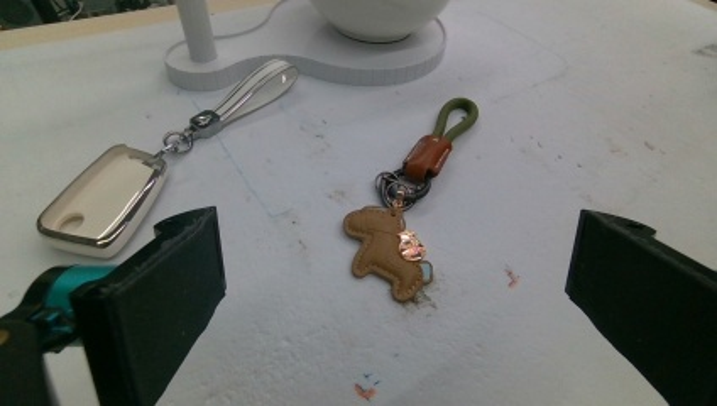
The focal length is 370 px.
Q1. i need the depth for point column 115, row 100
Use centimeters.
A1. 26 centimeters.

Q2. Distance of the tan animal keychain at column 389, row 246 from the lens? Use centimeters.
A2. 20 centimeters.

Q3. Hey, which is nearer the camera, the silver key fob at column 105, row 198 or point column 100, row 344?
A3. Point column 100, row 344.

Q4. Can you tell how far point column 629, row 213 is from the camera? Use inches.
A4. 9 inches.

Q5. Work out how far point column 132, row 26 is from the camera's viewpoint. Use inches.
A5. 15 inches.

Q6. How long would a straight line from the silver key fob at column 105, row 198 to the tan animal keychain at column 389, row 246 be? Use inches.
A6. 6 inches.

